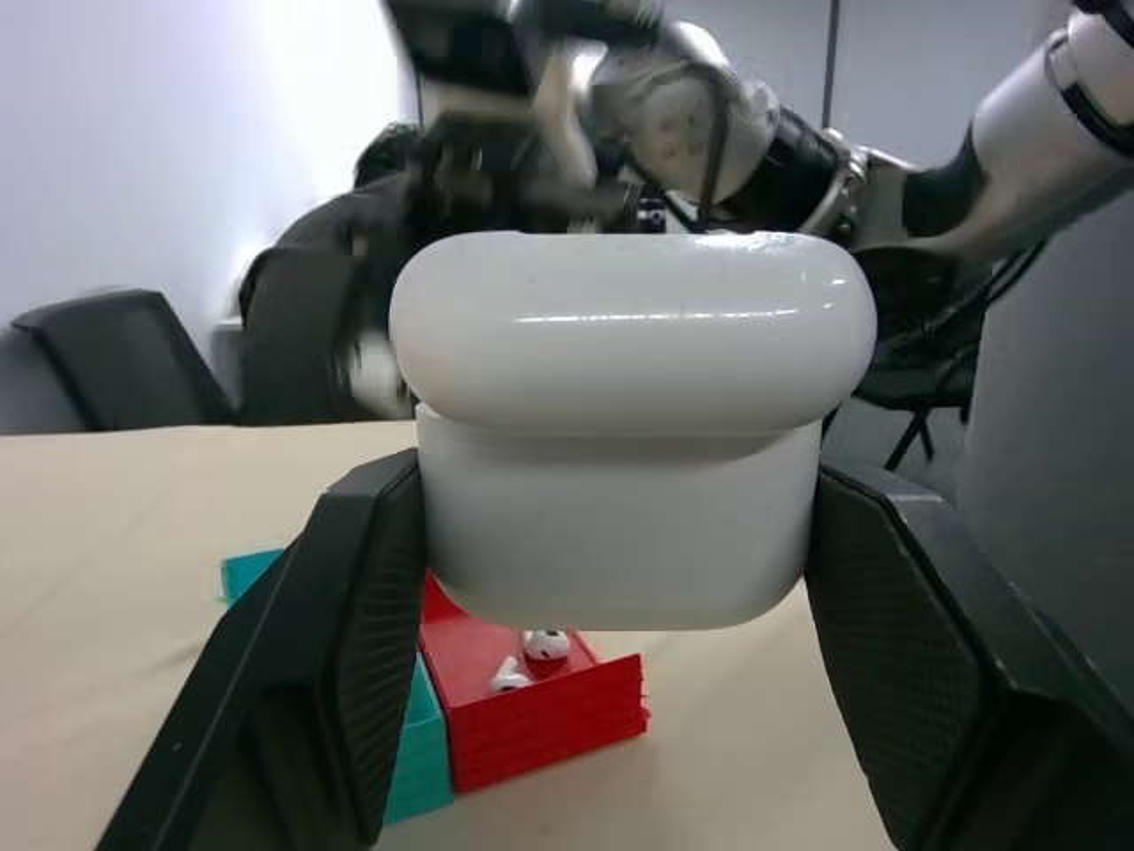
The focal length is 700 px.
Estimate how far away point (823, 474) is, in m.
0.090
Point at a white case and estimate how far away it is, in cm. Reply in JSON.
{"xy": [621, 426], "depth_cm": 7.9}
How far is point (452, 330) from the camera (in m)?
0.076
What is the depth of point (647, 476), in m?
0.083
